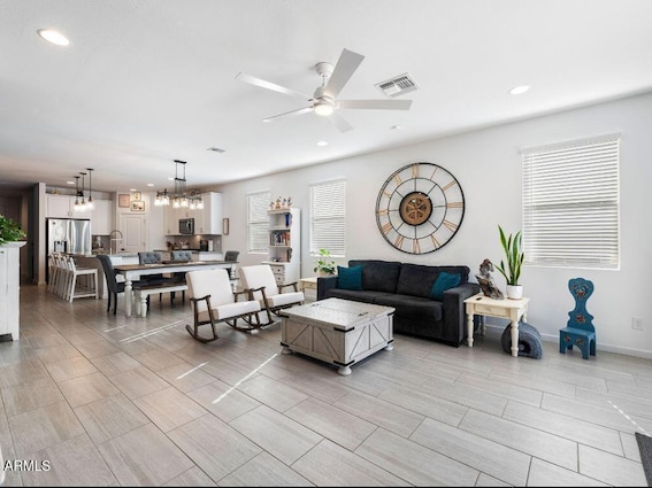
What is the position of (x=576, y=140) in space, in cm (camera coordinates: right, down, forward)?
(292, -120, 357)

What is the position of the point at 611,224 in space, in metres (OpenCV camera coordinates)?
(3.20, -0.22, 3.43)

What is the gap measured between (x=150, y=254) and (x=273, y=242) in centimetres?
238

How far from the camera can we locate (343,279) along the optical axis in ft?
16.7

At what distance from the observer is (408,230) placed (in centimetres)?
498

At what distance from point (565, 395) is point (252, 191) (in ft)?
22.8

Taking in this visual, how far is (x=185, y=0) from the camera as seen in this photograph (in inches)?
79.3

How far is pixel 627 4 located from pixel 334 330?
127 inches

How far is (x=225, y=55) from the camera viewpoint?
261 centimetres

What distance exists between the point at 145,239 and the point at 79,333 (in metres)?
6.40

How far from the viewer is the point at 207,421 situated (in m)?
2.20

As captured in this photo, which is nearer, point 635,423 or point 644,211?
point 635,423

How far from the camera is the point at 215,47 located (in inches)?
98.4

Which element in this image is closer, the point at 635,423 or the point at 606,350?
the point at 635,423

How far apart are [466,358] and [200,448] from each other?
8.62 ft

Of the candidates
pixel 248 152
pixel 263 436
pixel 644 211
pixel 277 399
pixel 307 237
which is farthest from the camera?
pixel 307 237

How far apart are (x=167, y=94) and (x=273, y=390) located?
3100 mm

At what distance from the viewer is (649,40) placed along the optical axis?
7.69 feet

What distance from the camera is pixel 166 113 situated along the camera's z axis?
3781mm

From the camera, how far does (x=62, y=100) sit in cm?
346

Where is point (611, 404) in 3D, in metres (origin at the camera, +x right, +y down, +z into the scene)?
(2.20, 1.24, 2.36)

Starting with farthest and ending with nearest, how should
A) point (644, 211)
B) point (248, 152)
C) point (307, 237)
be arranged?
point (307, 237) → point (248, 152) → point (644, 211)

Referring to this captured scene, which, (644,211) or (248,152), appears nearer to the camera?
(644,211)
